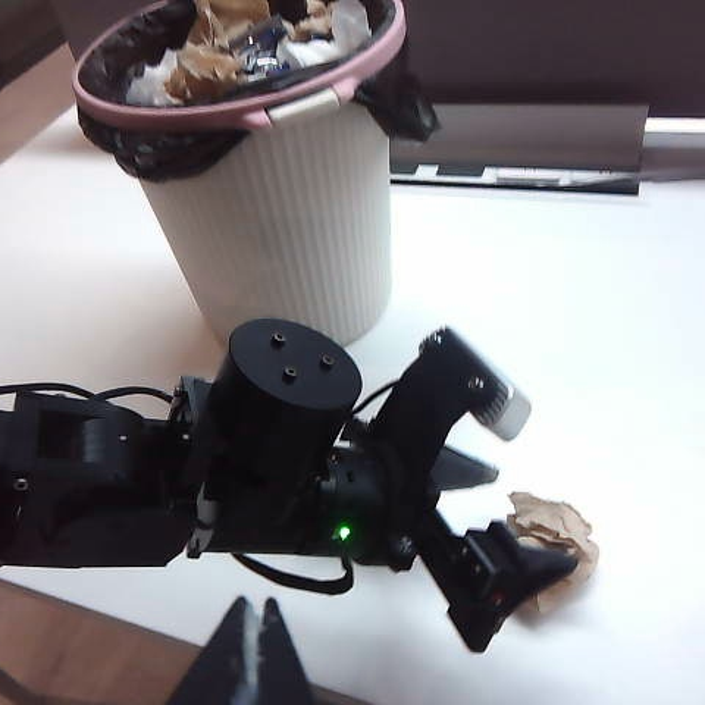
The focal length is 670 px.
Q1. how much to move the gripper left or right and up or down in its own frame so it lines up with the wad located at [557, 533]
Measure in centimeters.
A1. 15.7 cm to the right / 23.8 cm down

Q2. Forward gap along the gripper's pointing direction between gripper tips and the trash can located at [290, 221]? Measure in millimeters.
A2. ~405 mm

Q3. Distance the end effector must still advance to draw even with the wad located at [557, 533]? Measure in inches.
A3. ~9.5 in

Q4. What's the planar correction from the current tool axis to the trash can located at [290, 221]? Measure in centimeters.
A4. 1.7 cm to the left / 9.3 cm down

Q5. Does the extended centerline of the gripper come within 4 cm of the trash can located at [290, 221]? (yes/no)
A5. No

